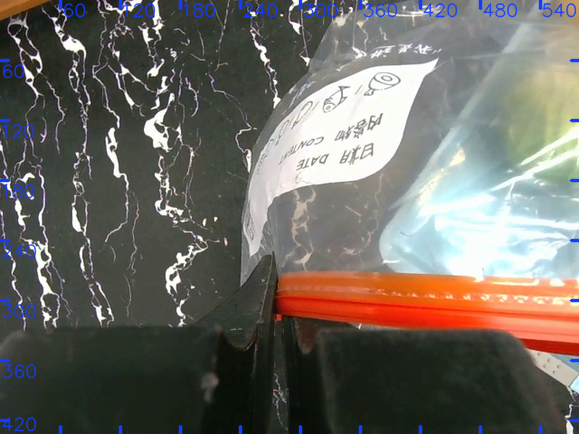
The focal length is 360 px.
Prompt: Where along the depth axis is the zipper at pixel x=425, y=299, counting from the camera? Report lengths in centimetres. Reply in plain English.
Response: That's 5.7 centimeters.

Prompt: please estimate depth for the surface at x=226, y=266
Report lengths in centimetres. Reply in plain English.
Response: Somewhere near 34.2 centimeters.

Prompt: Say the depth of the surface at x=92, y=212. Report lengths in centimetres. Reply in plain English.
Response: About 37.0 centimeters from the camera.

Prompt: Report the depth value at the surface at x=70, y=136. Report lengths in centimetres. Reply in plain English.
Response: The camera is 37.5 centimeters from the surface at x=70, y=136.

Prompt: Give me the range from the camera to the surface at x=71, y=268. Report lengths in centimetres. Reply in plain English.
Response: Roughly 37.4 centimeters from the viewpoint.

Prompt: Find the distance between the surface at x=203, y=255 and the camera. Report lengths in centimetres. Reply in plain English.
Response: Around 34.6 centimeters.

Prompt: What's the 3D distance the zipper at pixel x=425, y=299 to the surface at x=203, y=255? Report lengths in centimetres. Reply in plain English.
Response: Roughly 30.7 centimeters.

